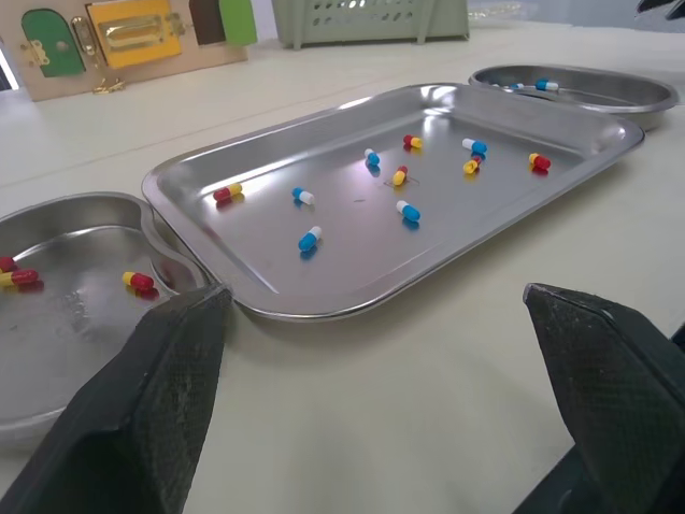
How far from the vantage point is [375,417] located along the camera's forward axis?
5.83 inches

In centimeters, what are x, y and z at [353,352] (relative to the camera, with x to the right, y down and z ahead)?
(0.5, 3.9, 17.2)

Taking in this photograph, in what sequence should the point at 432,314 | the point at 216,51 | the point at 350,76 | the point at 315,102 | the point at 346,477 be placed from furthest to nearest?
the point at 216,51 → the point at 350,76 → the point at 315,102 → the point at 432,314 → the point at 346,477

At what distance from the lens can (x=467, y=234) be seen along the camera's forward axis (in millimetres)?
194

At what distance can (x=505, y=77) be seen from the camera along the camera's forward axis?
17.82 inches

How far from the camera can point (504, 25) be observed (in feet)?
2.51

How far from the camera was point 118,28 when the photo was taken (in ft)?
1.77

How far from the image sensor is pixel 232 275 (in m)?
0.18

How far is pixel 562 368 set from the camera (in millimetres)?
87

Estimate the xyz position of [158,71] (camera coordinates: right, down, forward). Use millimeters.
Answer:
(-262, -264, 598)

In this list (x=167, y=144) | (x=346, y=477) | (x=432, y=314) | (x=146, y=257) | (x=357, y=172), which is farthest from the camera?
(x=167, y=144)

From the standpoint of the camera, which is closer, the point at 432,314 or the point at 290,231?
the point at 432,314

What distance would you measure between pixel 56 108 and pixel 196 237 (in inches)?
17.62

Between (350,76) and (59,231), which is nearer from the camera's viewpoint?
(59,231)

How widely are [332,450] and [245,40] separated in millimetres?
652

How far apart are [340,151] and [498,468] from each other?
0.896 ft

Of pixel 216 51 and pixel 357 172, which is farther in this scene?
pixel 216 51

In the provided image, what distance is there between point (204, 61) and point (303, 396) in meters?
0.61

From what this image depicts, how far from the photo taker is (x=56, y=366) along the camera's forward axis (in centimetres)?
18.0

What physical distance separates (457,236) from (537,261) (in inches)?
1.97

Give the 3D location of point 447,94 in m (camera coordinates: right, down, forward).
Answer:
(0.100, -0.154, 0.397)

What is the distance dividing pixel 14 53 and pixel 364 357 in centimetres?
59.9

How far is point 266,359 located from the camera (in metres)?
0.17
